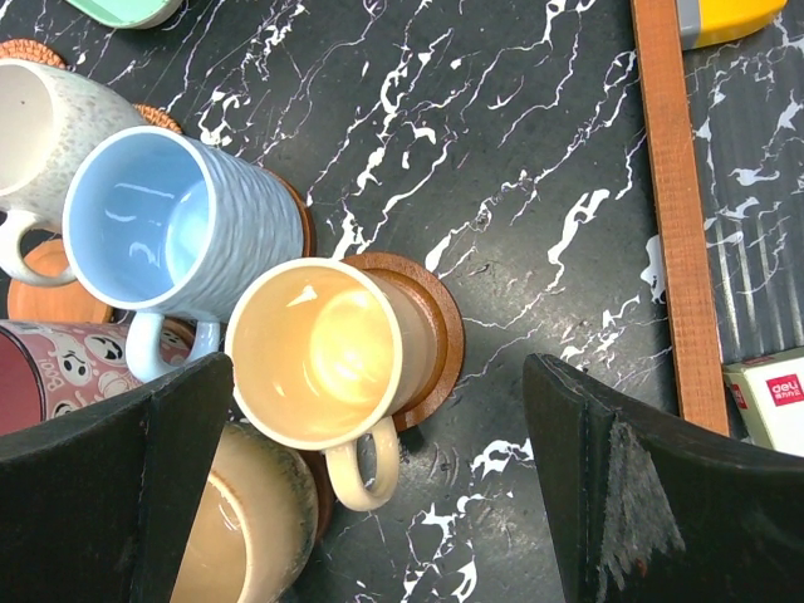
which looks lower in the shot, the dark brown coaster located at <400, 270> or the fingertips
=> The fingertips
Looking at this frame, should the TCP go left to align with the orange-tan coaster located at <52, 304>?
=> Yes
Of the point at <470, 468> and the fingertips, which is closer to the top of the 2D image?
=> The fingertips
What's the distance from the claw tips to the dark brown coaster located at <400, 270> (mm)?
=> 152
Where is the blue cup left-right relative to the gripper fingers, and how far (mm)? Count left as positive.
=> 139
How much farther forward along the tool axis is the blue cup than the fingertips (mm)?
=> 167
